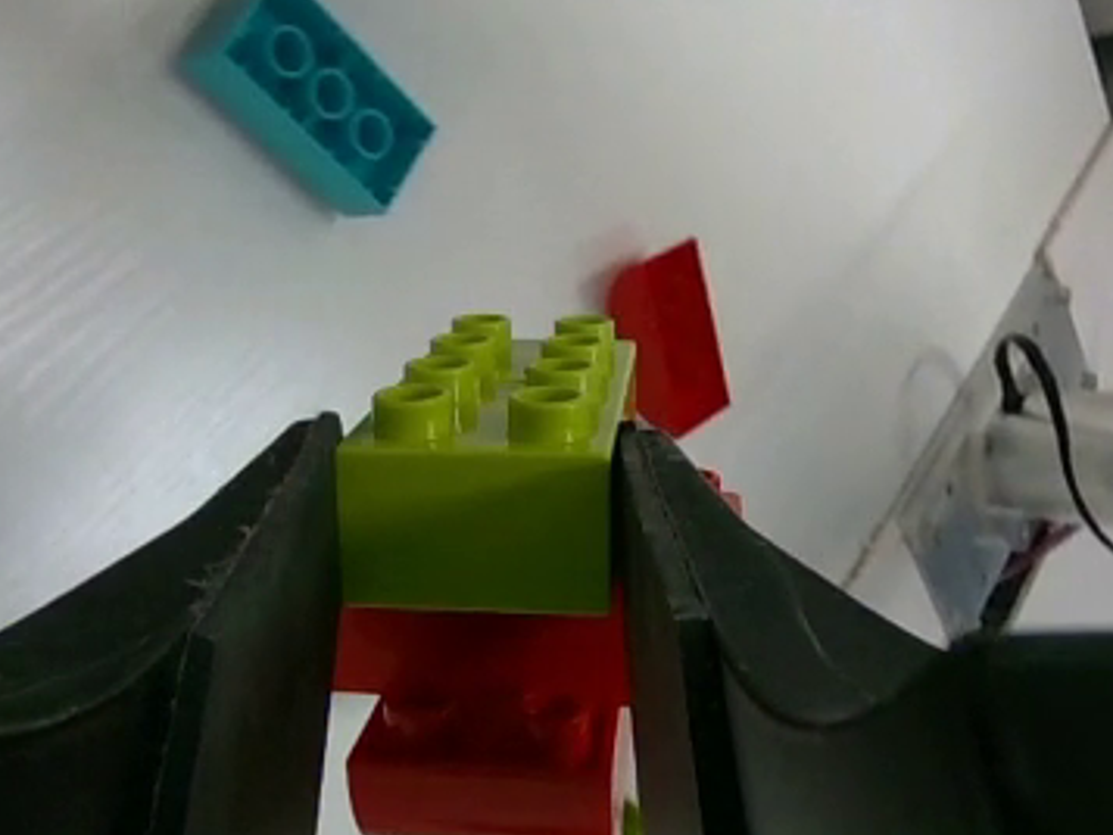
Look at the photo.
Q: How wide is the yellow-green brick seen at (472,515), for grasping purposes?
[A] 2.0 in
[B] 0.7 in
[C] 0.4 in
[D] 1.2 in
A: D
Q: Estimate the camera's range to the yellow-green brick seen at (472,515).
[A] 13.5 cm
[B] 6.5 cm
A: A
